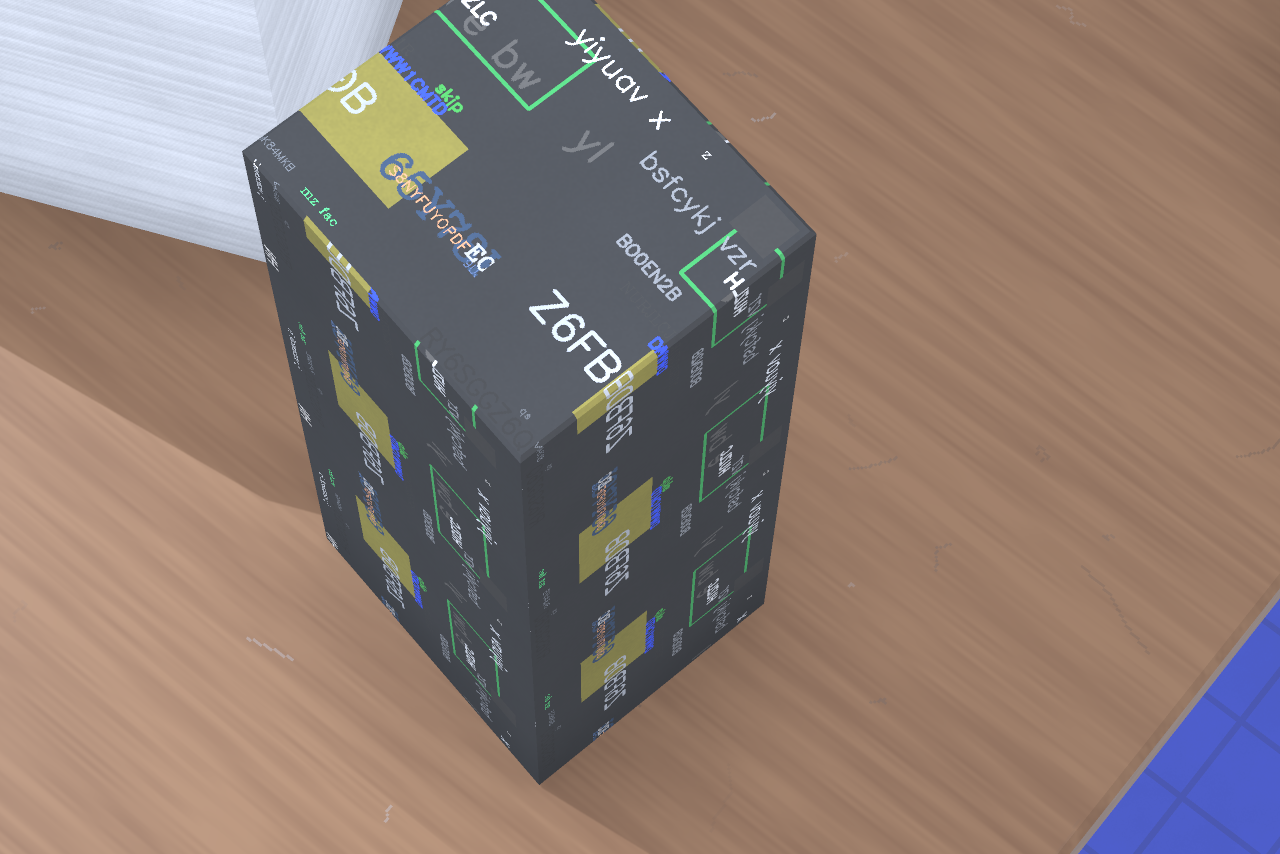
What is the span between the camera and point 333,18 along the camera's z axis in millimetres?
733

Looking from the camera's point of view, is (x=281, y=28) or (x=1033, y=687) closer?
(x=281, y=28)

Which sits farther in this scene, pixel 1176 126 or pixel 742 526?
pixel 1176 126

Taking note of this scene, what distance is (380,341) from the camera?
1.895ft

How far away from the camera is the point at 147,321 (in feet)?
2.529

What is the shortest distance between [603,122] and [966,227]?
0.225 metres

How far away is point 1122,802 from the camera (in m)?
1.624

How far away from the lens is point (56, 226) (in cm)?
78.0

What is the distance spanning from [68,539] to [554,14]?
22.6cm

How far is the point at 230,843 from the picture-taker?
0.725 meters

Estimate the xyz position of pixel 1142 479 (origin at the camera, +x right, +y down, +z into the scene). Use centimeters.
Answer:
(11.4, 1.2, 75.9)

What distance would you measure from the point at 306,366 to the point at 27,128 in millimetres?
135

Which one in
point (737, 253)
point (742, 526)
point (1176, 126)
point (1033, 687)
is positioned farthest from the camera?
point (1176, 126)

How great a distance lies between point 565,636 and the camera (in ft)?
2.138

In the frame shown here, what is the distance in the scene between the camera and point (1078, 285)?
0.777 meters

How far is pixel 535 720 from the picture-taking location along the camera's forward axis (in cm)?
68.5

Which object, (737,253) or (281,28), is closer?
(737,253)

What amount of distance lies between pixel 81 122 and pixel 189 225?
0.149ft

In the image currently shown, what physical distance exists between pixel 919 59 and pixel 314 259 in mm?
259

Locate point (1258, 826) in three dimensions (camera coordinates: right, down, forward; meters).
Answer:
(0.300, 0.194, 1.620)

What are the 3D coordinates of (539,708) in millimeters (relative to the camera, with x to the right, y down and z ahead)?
(-20, 57, 680)

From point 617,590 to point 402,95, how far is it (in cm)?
12.4

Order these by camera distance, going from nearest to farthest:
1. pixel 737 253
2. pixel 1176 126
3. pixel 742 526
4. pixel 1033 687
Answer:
pixel 737 253, pixel 742 526, pixel 1033 687, pixel 1176 126
